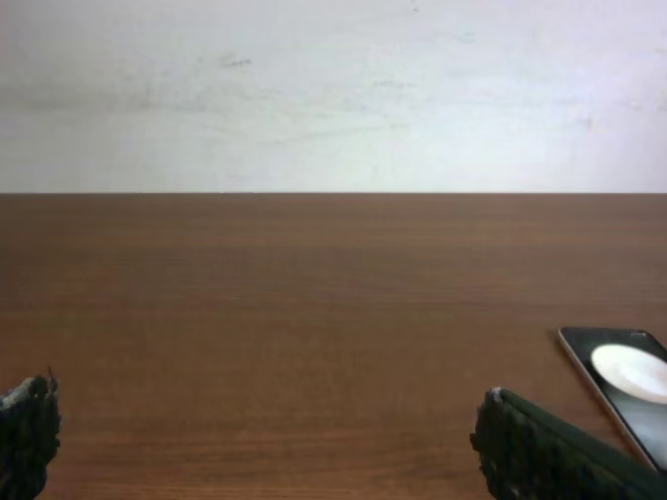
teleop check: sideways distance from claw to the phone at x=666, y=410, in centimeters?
right 26.4 cm
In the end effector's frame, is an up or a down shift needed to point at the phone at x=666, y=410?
down
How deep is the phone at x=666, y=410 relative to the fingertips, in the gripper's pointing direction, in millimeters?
153 mm
